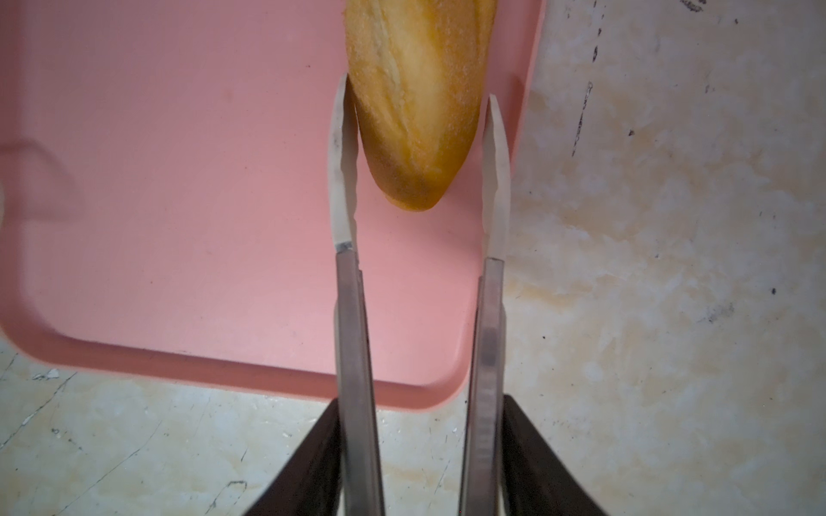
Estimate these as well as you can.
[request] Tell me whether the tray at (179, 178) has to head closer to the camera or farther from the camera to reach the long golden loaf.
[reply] Closer
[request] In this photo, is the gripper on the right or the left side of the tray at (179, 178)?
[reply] Right
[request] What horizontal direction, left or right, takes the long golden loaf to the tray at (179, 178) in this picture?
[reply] Left
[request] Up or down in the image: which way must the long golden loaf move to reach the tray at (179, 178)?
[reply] Down
